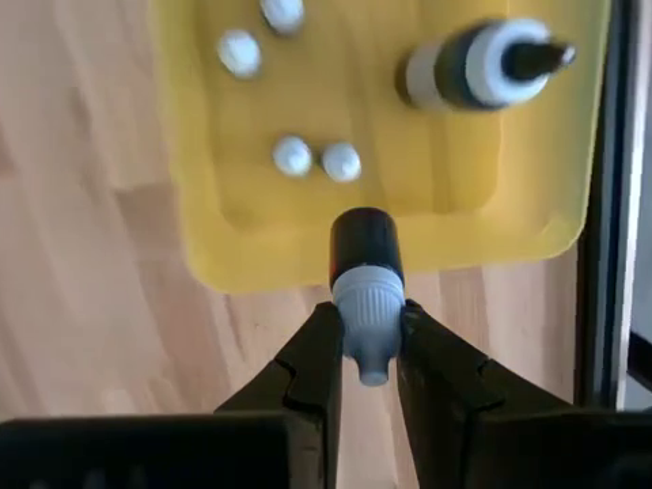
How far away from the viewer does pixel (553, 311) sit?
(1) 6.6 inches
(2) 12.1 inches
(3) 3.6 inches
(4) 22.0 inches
2
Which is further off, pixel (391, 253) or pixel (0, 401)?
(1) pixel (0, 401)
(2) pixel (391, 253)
1
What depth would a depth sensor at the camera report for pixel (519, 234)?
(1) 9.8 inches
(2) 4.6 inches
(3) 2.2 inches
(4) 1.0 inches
1
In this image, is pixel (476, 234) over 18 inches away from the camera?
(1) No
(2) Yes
1
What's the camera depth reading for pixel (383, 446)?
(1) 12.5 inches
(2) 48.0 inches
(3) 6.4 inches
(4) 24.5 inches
1
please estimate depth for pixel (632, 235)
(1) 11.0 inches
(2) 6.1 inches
1
